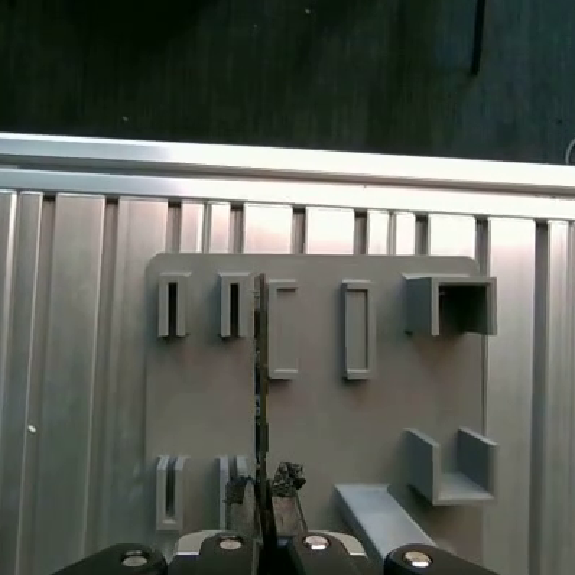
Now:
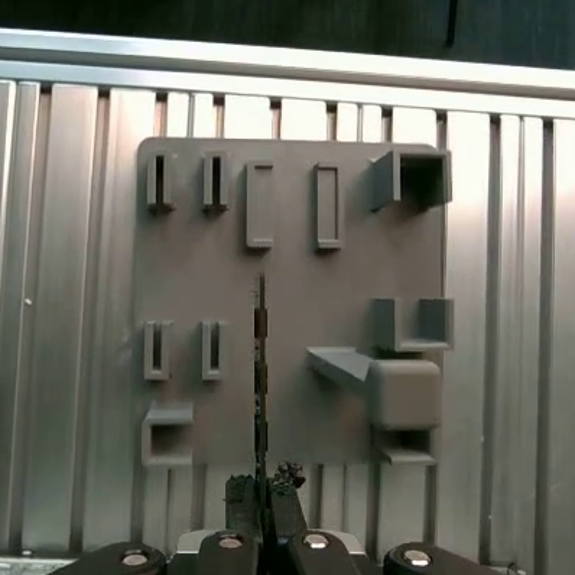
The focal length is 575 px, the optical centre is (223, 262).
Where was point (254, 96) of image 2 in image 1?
[276, 203]
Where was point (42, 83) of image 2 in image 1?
[45, 192]
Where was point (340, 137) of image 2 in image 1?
[370, 249]
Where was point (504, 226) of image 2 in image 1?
[552, 344]
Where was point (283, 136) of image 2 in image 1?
[308, 247]
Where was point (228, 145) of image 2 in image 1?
[248, 262]
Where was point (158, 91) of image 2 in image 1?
[170, 200]
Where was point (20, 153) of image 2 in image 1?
[22, 270]
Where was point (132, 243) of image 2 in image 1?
[143, 368]
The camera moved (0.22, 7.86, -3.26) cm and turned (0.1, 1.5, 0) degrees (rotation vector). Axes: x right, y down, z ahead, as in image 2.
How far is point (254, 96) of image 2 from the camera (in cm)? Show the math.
Match in image 1: (276, 203)
Lens distortion: small
With the camera's turn undone = (276, 203) rotated by (-0.1, -1.5, 0) degrees = (261, 204)
Disparity in y = 204 - 96 = 108 px
Pixels from centre = 204 - 262 = -58 px
Depth = (focal length · move down - pixels from centre · move ahead) / disparity = (575 · 7.86 - (-58) · (-3.26)) / 108 = (4519.5 - 189.08) / 108 = 4330.42 / 108 = 40.1 cm
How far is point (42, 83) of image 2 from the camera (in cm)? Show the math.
Match in image 1: (45, 192)
Lens distortion: small
With the camera's turn undone = (45, 192) rotated by (-0.1, -1.5, 0) degrees = (28, 192)
Disparity in y = 192 - 83 = 109 px
Pixels from centre = 192 - 262 = -70 px
Depth = (focal length · move down - pixels from centre · move ahead) / disparity = (575 · 7.86 - (-70) · (-3.26)) / 109 = (4519.5 - 228.2) / 109 = 4291.3 / 109 = 39.4 cm
